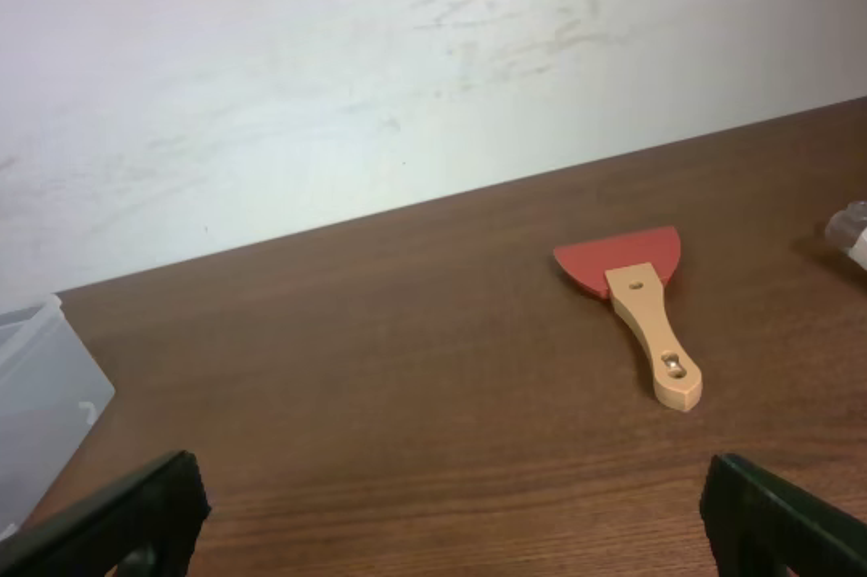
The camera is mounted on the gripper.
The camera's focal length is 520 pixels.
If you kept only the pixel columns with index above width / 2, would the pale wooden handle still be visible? yes
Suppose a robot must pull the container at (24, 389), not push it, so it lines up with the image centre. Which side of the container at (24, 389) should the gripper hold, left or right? right
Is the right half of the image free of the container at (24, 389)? yes
